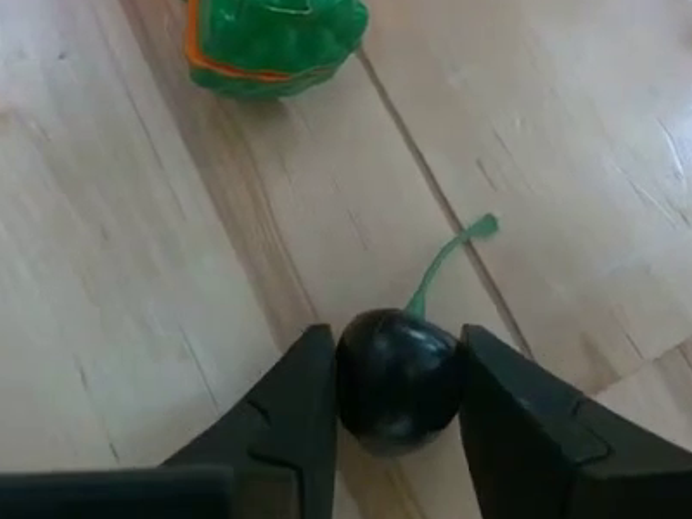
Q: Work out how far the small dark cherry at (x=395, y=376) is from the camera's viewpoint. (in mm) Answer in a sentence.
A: The small dark cherry at (x=395, y=376) sits 91mm from the camera.
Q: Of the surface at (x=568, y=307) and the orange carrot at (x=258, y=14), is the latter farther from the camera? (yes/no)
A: no
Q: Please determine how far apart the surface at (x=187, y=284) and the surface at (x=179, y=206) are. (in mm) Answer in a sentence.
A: The real-world distance between the surface at (x=187, y=284) and the surface at (x=179, y=206) is approximately 16mm.
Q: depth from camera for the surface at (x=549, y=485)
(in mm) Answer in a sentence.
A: The picture puts the surface at (x=549, y=485) at a depth of 66mm.
